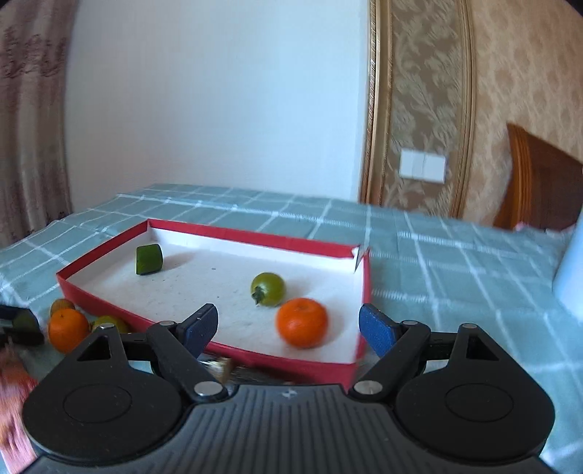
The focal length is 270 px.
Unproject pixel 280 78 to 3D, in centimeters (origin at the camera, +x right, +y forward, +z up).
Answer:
(-2.7, 77.5, 53.5)

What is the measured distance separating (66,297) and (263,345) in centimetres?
23.1

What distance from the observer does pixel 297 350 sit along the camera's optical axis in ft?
0.688

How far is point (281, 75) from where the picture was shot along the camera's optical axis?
772 mm

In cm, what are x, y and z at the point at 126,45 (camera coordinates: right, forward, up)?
(-62.1, 69.1, 75.4)

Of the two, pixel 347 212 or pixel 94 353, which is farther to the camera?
pixel 347 212

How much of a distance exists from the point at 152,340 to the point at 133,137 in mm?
1029

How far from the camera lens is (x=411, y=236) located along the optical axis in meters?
0.456

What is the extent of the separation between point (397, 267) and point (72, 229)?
58.3 centimetres

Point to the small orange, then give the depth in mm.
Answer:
(301, 322), 202 mm

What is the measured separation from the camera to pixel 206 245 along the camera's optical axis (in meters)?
0.361

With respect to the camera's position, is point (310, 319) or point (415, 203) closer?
point (310, 319)

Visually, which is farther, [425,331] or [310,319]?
[310,319]

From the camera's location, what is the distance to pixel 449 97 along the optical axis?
2.282 ft

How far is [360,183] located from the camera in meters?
0.817

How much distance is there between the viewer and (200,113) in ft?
2.693

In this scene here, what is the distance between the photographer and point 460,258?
381mm

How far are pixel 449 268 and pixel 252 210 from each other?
37.4 cm

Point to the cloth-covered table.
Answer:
[456,263]
